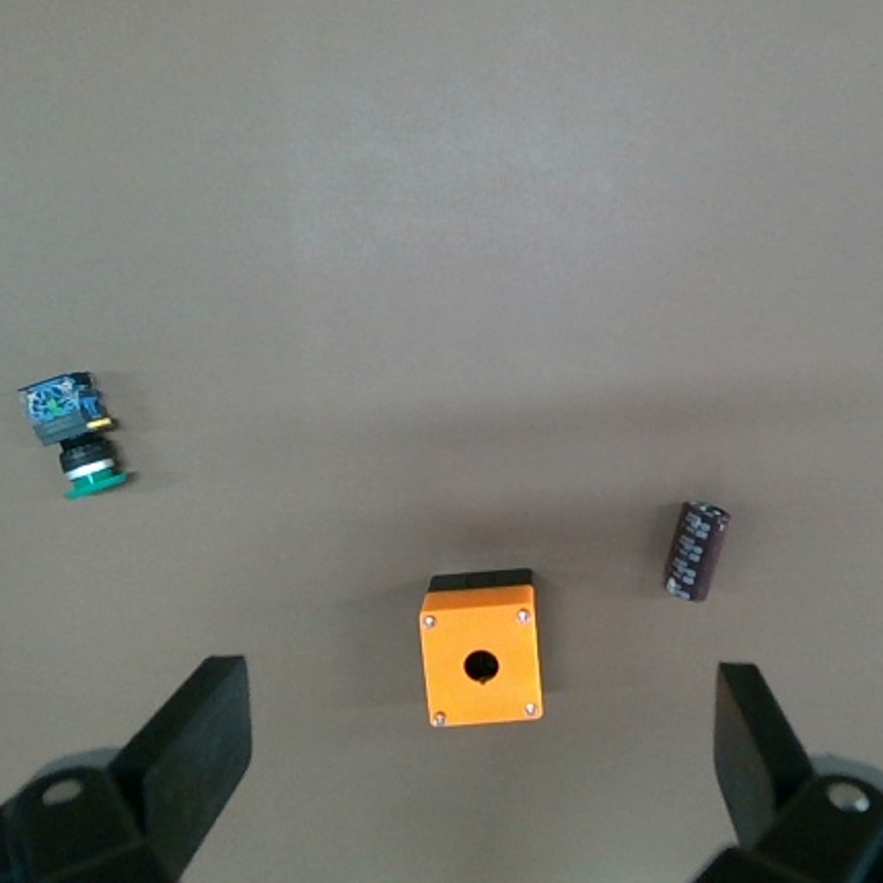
Tell me the width of the orange box at pixel (480, 616) in the real world.
Options: 47mm | 108mm | 71mm
71mm
Depth reading at the orange box at pixel (480, 616)?
Options: 497mm | 330mm
497mm
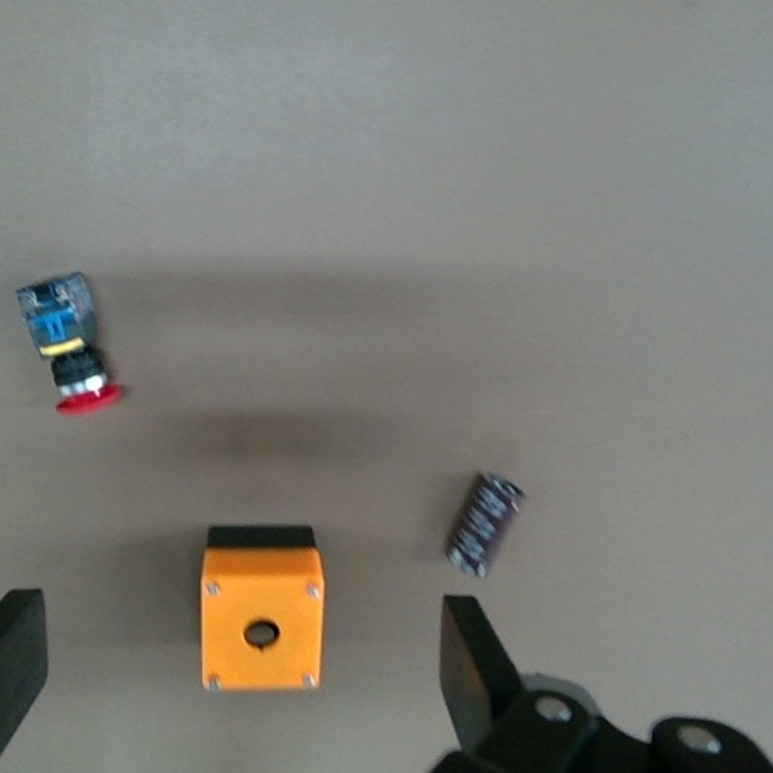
Depth reading at the orange box at pixel (264, 576)?
Options: 398mm | 217mm
398mm
